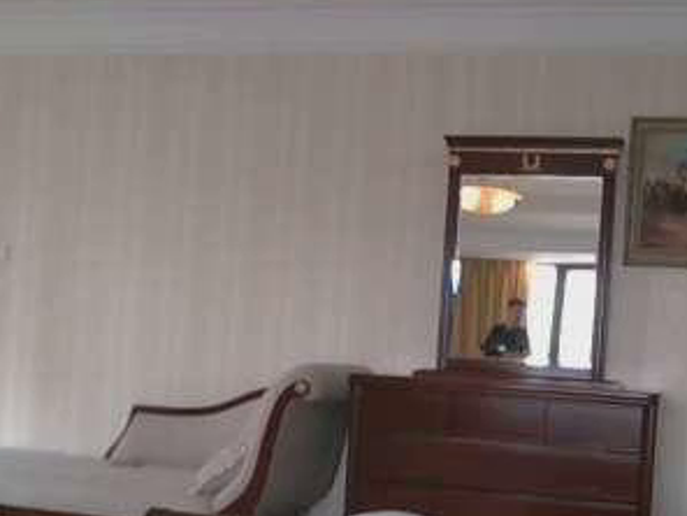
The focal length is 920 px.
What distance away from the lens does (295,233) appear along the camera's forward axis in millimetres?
4067

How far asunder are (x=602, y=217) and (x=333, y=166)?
117.5 cm

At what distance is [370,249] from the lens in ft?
12.942

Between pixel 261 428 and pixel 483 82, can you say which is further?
pixel 483 82

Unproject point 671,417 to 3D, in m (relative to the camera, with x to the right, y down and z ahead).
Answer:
(1.289, 0.620, 3.436)

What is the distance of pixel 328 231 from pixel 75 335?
4.207 ft

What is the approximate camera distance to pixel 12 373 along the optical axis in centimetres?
444.1

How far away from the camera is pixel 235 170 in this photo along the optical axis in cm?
419.1

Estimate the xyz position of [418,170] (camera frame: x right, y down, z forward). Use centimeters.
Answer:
(32.3, -36.1, 391.3)

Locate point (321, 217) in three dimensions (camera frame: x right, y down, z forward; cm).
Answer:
(-8.5, -16.7, 403.5)

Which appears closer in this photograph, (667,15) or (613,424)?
(613,424)

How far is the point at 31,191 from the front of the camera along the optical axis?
4.512 metres

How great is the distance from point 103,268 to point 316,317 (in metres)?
1.042

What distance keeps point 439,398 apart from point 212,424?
3.719 ft

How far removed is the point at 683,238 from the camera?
350.2 cm

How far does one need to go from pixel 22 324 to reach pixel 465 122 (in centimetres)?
223.3

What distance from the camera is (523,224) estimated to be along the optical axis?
3705 mm

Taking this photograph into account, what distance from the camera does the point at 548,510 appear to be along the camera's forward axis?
312.7cm

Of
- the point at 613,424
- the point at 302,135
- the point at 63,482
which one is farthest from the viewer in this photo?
the point at 302,135

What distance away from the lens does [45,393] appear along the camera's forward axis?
172.29 inches

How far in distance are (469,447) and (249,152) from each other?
1694 mm

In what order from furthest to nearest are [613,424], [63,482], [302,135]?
[302,135], [63,482], [613,424]
